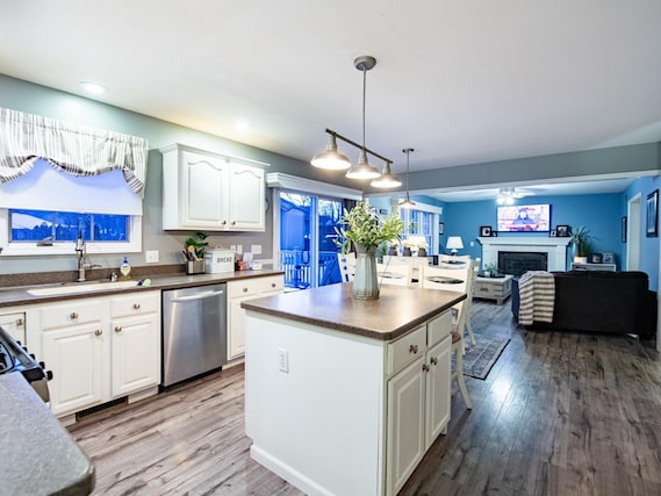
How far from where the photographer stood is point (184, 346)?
2.94 m

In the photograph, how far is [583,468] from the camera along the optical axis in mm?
2020

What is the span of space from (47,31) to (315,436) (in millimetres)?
2670

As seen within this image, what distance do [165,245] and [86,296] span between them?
110 cm

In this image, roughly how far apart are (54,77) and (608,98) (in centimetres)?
421

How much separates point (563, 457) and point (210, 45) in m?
3.27

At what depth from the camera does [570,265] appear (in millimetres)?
8808

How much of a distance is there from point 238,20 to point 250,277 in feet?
7.30

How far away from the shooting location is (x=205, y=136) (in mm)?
3759

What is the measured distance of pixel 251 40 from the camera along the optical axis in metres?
2.05

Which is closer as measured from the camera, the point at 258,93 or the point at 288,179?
the point at 258,93

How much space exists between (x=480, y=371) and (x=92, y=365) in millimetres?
3310

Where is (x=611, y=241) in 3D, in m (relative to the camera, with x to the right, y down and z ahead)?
(6.69, -0.16, 8.39)

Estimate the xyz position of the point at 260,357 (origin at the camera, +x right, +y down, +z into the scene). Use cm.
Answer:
(-40, 63, 200)

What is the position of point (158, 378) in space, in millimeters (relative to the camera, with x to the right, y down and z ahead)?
(-1390, 1052, 2801)

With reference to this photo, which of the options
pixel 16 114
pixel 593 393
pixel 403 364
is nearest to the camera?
pixel 403 364

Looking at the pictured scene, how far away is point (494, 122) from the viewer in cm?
340

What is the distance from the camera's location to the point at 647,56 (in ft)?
7.16

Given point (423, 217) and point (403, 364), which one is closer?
point (403, 364)

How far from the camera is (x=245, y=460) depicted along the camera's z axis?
2.04 metres

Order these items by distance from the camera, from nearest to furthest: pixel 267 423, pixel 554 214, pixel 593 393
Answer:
pixel 267 423, pixel 593 393, pixel 554 214

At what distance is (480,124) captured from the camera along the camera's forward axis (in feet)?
11.4

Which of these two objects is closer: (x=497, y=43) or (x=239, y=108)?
(x=497, y=43)
